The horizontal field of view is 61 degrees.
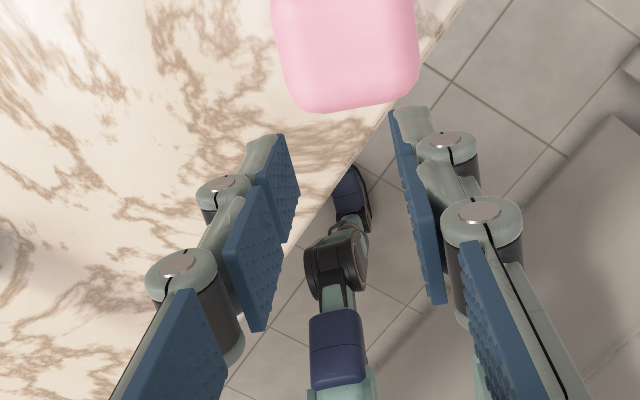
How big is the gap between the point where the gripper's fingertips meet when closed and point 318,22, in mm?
98

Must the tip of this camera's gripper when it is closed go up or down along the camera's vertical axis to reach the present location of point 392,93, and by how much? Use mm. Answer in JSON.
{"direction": "up", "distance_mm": 43}

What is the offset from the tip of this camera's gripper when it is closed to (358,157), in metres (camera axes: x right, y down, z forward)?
(0.092, -0.103, 1.230)

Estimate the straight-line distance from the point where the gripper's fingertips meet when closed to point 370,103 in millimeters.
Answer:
99

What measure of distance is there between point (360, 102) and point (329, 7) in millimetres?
46

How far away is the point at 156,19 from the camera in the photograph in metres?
0.437

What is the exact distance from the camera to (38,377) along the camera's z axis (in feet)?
2.068

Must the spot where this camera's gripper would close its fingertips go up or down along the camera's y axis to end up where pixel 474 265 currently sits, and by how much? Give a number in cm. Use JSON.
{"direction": "down", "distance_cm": 1.8}

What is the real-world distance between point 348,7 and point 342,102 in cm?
4.3

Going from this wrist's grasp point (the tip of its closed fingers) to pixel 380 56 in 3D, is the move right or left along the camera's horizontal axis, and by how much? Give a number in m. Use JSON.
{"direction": "right", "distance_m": 0.020}

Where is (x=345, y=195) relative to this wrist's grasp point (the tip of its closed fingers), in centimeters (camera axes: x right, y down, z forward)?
(5.8, -0.5, 121.2)

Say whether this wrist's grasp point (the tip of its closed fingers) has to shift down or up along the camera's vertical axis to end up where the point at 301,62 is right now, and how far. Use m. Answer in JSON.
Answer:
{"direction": "up", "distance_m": 0.056}

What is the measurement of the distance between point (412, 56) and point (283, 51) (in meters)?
0.059

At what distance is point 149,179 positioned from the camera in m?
0.503

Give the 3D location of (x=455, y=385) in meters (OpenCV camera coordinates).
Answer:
(0.322, 0.440, 1.299)

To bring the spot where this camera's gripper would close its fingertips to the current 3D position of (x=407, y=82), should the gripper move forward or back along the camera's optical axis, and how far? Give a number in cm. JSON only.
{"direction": "forward", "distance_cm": 8.2}

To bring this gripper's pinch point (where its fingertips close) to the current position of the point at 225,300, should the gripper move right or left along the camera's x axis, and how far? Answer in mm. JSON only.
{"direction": "left", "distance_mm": 28}

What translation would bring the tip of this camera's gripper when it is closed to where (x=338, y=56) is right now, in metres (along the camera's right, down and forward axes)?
(0.002, -0.058, 0.073)

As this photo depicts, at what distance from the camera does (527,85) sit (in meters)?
1.291

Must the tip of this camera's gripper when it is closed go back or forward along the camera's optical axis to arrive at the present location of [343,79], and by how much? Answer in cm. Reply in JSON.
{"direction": "forward", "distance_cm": 7.8}
